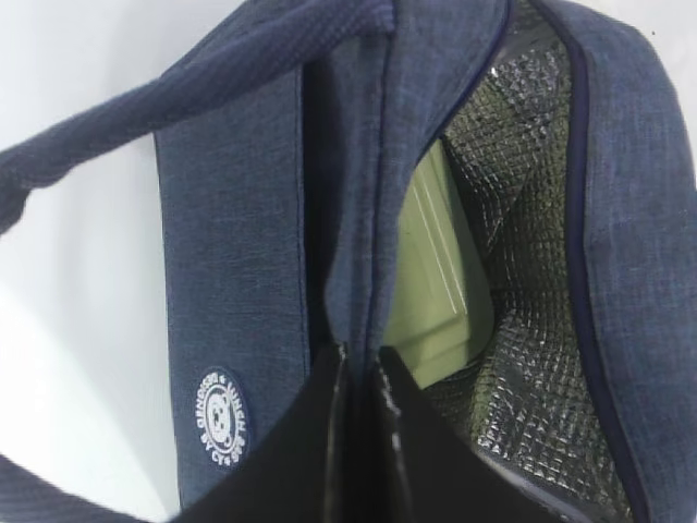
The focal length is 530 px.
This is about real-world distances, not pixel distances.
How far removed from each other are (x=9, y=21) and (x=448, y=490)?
294mm

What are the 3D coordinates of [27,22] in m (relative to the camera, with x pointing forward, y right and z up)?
(0.262, -0.155, 0.107)

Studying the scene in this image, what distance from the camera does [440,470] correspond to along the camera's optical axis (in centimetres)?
7.2

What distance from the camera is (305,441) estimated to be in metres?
0.080

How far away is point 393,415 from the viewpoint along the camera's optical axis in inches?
3.44

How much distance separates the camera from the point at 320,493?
67 millimetres

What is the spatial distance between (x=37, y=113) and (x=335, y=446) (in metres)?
0.246

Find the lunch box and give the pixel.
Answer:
[436, 274]

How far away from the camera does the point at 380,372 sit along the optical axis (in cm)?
10.2

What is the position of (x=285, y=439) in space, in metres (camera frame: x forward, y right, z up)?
(0.081, -0.009, -0.029)

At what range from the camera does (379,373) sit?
102 mm

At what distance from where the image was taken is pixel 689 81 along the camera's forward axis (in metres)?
0.508

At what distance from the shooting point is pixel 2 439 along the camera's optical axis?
0.248m
